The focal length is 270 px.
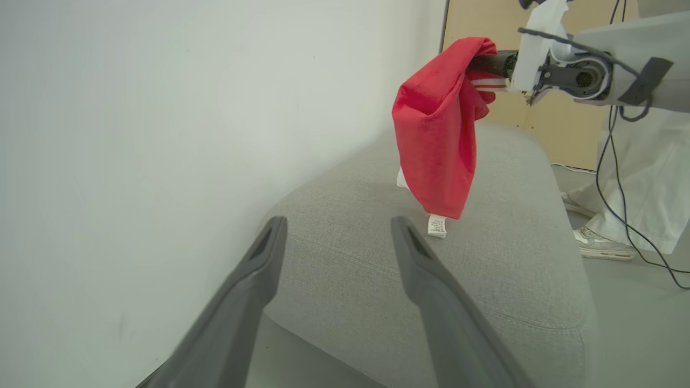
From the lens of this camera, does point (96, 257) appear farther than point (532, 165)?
No

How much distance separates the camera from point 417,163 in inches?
12.66

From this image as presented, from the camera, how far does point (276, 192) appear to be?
0.67 metres

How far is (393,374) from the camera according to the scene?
0.38 metres

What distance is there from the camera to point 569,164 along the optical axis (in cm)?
142.9

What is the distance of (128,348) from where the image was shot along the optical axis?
44.0 cm

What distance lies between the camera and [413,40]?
47.59 inches

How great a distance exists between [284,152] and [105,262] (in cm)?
40.4

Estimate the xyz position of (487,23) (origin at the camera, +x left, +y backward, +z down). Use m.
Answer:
(-0.824, -1.463, -0.941)

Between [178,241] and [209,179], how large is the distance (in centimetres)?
12.7

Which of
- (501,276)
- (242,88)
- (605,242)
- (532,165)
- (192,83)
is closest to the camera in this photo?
(501,276)

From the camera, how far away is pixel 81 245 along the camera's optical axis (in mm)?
350

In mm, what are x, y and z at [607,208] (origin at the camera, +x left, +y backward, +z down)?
(-854, -814, 67)

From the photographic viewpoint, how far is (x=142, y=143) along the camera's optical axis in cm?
38.7

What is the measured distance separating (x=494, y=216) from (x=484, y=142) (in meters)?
0.45

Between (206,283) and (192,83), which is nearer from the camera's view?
(192,83)

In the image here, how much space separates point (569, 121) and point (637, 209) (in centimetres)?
87.9

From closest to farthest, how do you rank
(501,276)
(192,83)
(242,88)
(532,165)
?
1. (501,276)
2. (192,83)
3. (242,88)
4. (532,165)

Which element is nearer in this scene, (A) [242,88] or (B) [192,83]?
(B) [192,83]

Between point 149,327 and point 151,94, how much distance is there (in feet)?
1.35

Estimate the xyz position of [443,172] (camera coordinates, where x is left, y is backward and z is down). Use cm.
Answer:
(-12.0, -31.5, -1.9)

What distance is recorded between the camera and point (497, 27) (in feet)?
4.74

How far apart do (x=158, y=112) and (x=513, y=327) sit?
1.842 feet
